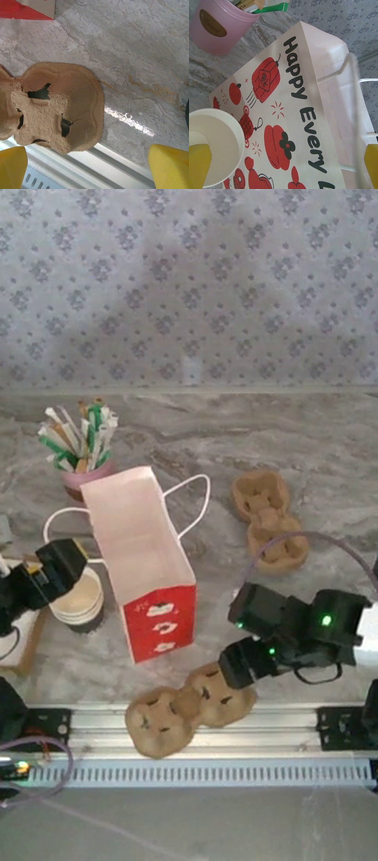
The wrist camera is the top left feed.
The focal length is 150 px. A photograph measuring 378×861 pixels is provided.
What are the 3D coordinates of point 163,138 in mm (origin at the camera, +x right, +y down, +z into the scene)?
(74, 47, 168)

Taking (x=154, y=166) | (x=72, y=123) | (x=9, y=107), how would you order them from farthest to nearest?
(x=9, y=107), (x=72, y=123), (x=154, y=166)

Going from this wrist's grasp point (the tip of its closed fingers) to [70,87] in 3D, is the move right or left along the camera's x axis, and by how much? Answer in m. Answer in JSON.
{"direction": "left", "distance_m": 0.018}

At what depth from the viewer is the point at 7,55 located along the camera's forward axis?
18.2 cm

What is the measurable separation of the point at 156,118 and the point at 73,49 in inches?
4.51

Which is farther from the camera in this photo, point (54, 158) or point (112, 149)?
point (54, 158)

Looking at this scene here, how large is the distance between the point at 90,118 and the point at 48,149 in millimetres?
81

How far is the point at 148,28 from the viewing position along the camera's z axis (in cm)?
14.7

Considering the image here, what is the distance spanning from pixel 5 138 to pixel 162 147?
0.652 ft

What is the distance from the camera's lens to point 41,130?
14.2 cm

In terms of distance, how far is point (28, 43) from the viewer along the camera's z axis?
173 millimetres

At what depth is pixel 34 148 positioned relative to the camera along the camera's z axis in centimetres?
20.6

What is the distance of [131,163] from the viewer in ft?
0.60

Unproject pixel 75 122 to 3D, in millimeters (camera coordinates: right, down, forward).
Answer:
(-18, 27, 149)

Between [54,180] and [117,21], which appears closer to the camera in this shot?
[117,21]

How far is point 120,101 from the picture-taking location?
0.17 m

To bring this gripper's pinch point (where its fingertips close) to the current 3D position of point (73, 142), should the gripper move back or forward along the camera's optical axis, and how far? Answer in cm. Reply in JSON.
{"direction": "forward", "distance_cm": 5.2}

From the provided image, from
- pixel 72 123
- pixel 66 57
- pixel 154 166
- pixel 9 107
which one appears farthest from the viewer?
pixel 9 107

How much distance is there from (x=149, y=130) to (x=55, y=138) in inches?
3.90

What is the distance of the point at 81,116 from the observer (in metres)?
0.16

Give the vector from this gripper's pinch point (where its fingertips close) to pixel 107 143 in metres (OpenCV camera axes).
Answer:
(0.019, 0.022, 0.089)

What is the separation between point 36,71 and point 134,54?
0.353 feet

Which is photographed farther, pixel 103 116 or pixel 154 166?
pixel 103 116

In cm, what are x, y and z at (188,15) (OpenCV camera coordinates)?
(8.2, -6.9, 13.9)

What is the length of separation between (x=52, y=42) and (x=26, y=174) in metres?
0.19

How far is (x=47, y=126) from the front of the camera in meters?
0.14

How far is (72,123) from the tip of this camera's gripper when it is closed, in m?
0.06
